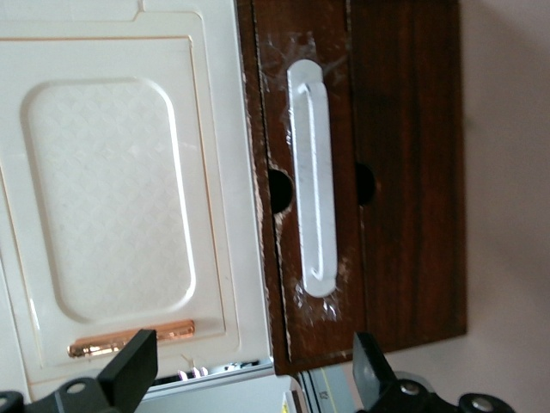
<question>Work out how far the long white bar handle near (310, 177) is from the camera's viewpoint. No need to be exact.</question>
<answer>Maybe 284 mm.</answer>
<question>From this vantage point, how far off is the cream panel near (113, 198)? No need to be exact.</question>
<answer>It's roughly 281 mm from the lens.</answer>
<question>How far away from the viewer does pixel (430, 249) sit? No need to be exact.</question>
<answer>Its depth is about 329 mm.</answer>
<question>Tell me the distance between the cream panel near (113, 198) and the long white bar handle near (310, 177). No need to be exact.</question>
<answer>Around 168 mm, point to point.</answer>
<question>Which is nearest the camera out of pixel (471, 294) and pixel (179, 25)?</question>
<answer>Pixel (179, 25).</answer>
<question>Need depth of pixel (62, 245) from the camera. No need to be exact.</question>
<answer>About 280 mm.</answer>
<question>What's the range from the camera to pixel (350, 108)? No need to be exact.</question>
<answer>That's 297 mm.</answer>
